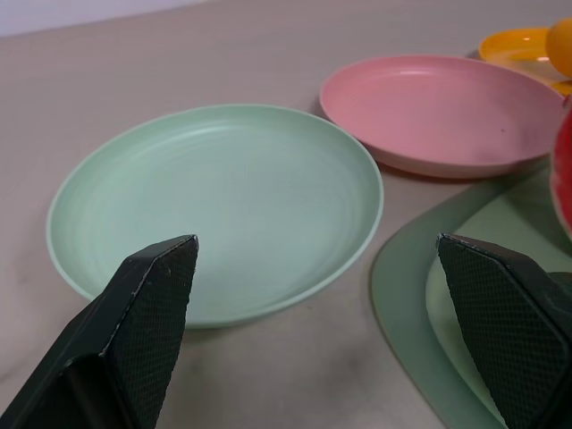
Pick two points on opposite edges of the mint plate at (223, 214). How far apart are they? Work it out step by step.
Real span ≈ 18.4 cm
Edges: (50, 254), (381, 178)
Span in pixels = √((381 - 50)² + (254 - 178)²) = 340 px
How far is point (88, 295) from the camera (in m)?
0.16
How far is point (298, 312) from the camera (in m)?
0.17
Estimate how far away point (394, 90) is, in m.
0.33
